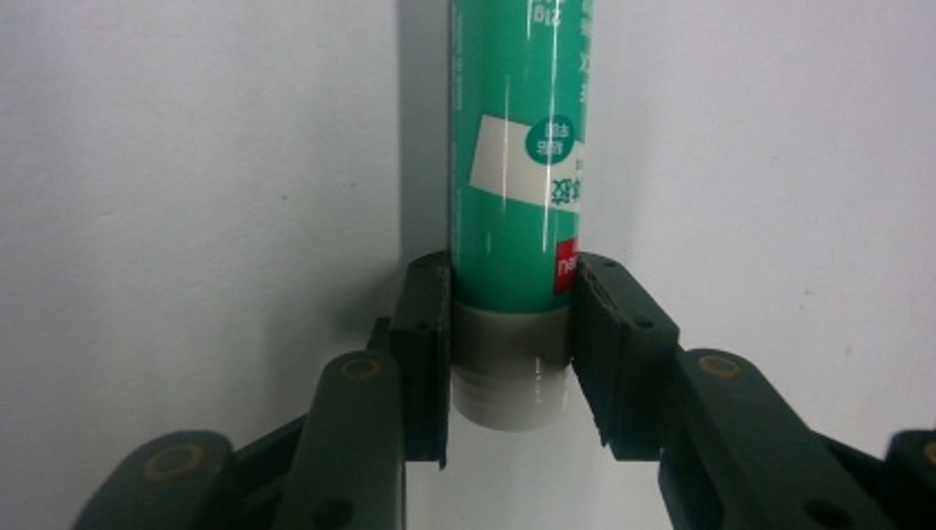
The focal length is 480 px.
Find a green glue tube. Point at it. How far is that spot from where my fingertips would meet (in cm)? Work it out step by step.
Where the fingertips would meet: pixel (505, 292), depth ≈ 11.2 cm
Green glue tube: pixel (517, 38), depth ≈ 6.6 cm
Ahead = object depth - fingertip depth = 6.6 - 11.2 = -4.6 cm
Right of the fingertips ≈ -0.2 cm
Down from the fingertips ≈ -3.8 cm
Straight-line distance = √(ahead² + right² + down²) = √((-4.6)² + (-0.2)² + (-3.8)²) = 6.0 cm
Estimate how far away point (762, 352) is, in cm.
17.4
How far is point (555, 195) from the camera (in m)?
0.07
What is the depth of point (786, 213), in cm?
15.7
